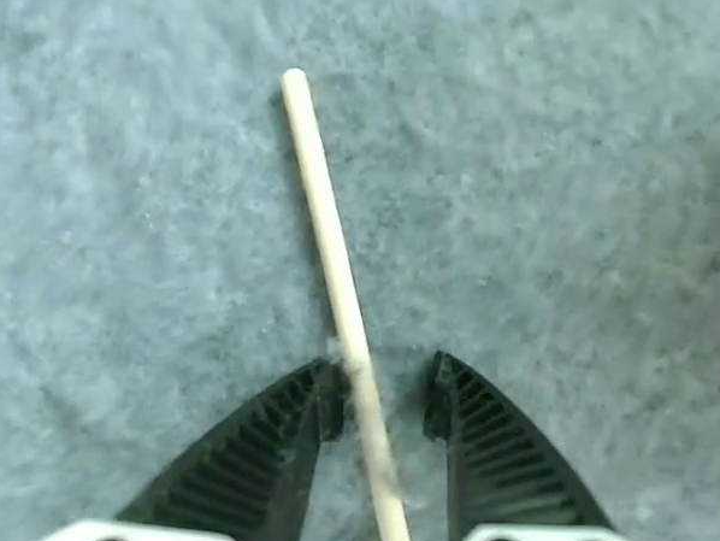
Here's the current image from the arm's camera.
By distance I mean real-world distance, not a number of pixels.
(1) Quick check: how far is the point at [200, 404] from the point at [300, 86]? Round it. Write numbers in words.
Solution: seven centimetres
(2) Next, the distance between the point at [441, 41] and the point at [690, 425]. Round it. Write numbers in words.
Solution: eleven centimetres
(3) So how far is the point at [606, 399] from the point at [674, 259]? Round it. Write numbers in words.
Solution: four centimetres
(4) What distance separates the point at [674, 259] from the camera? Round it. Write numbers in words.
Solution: thirteen centimetres
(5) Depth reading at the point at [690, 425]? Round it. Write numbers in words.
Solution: twelve centimetres
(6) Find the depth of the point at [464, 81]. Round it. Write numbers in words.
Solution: thirteen centimetres
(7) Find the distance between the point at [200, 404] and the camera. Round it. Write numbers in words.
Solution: twelve centimetres
